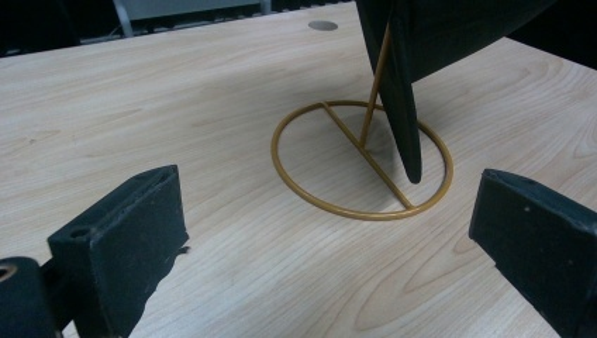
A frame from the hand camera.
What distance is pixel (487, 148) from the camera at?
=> 0.286 m
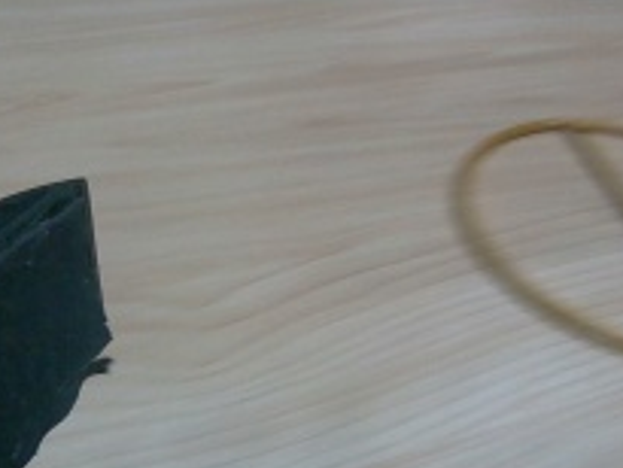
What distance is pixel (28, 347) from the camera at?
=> 0.076 m
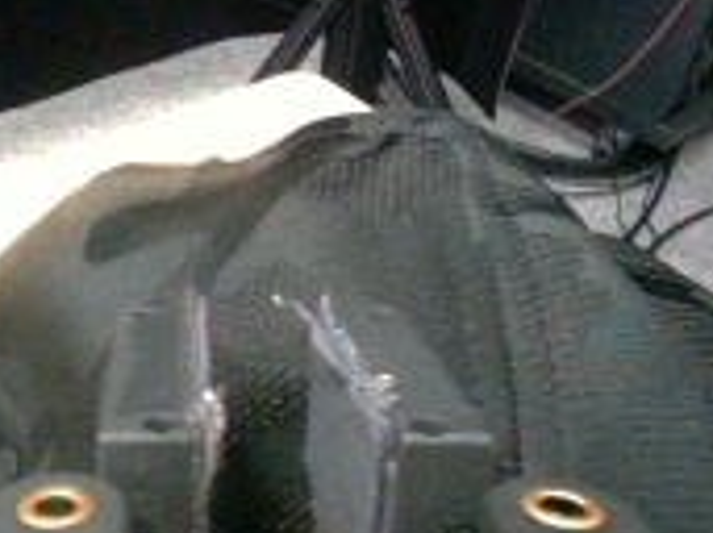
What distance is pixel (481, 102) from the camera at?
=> 1.707 m
